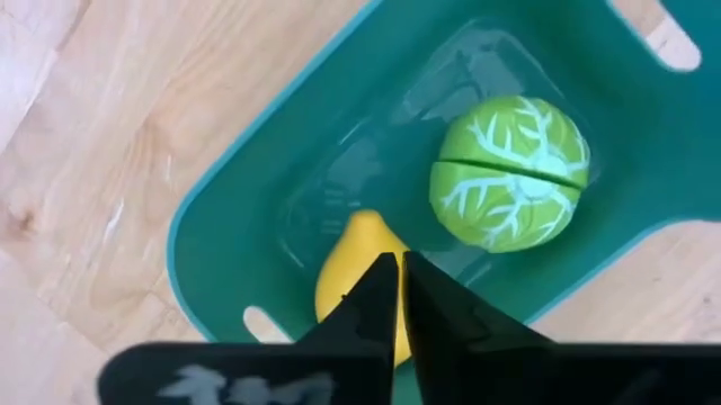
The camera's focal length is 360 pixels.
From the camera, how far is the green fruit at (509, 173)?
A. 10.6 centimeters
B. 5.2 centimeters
A
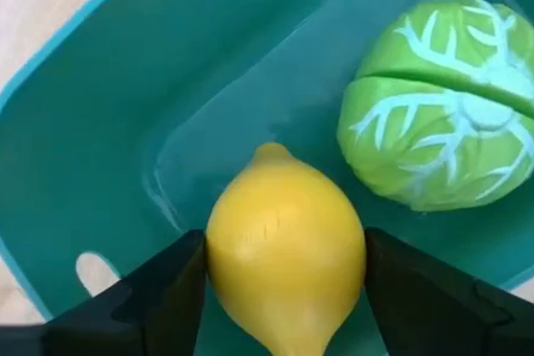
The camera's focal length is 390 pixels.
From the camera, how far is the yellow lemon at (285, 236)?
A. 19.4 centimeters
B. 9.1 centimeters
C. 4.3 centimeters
B
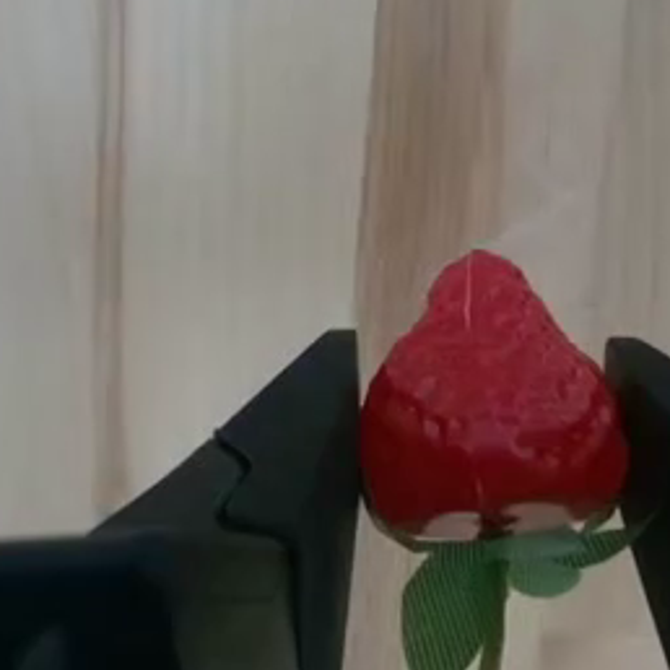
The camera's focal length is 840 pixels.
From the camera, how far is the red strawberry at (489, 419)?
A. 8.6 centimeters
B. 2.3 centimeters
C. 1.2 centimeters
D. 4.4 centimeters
A
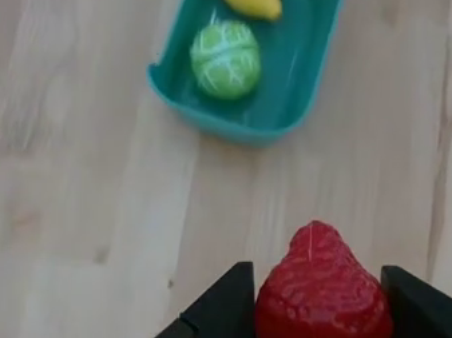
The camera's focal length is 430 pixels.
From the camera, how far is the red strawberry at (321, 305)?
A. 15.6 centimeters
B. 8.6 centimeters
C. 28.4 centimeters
B
